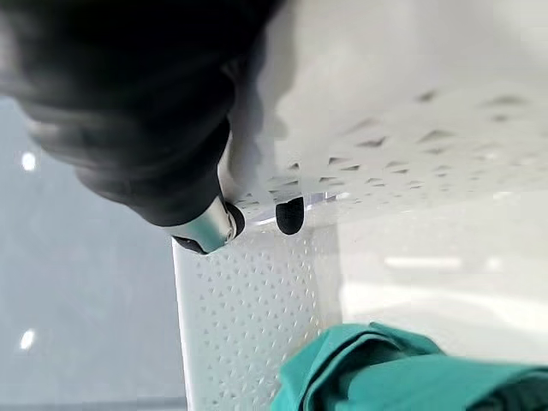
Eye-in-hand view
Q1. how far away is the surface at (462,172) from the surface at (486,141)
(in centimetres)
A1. Roughly 3.3 centimetres.

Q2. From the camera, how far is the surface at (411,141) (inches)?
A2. Maybe 3.2 inches.

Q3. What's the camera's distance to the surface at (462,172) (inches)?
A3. Its depth is about 4.4 inches.

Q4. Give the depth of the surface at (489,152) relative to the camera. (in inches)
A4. About 3.6 inches.

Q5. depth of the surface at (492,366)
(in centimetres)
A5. The depth is 15.5 centimetres.

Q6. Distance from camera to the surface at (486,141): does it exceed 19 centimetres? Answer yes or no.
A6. No

